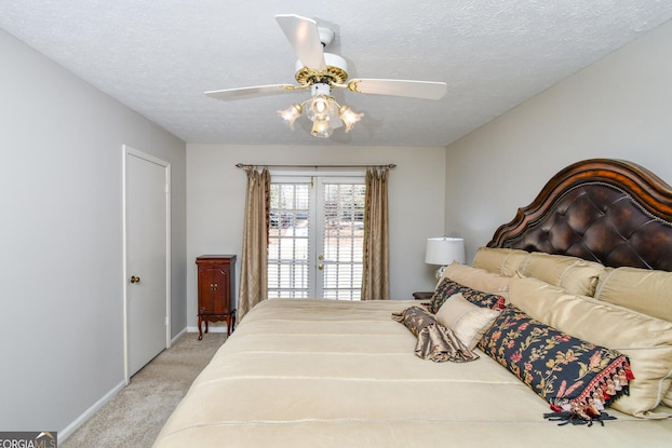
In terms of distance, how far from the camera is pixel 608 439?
99cm

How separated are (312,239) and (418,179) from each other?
1.65m

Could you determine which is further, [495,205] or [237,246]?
[237,246]

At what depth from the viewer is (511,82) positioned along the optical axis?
2.23 meters

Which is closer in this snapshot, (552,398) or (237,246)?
(552,398)

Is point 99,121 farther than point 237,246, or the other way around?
point 237,246

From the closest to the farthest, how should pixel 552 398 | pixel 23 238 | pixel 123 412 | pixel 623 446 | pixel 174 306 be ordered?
1. pixel 623 446
2. pixel 552 398
3. pixel 23 238
4. pixel 123 412
5. pixel 174 306

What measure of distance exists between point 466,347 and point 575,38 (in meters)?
1.75

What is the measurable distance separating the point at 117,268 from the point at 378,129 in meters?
2.85

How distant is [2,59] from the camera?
65.0 inches

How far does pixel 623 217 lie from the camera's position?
1.60 meters

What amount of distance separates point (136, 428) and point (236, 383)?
5.22ft

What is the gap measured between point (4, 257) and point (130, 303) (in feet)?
4.31

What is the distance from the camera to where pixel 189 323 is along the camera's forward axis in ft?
13.6

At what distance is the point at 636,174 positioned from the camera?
60.3 inches

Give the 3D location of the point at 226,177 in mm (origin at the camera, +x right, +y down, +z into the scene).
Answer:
(-1468, -622, 4127)

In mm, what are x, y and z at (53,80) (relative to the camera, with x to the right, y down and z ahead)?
(-1833, -932, 1991)

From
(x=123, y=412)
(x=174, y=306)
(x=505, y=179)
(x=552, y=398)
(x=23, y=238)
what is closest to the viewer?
(x=552, y=398)

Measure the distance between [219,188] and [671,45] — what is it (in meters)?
4.15

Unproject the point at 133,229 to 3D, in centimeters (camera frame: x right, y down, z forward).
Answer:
(-191, 5, 290)

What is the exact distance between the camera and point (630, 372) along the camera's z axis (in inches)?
43.5

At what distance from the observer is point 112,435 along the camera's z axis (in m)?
2.13

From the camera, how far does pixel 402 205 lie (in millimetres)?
4213
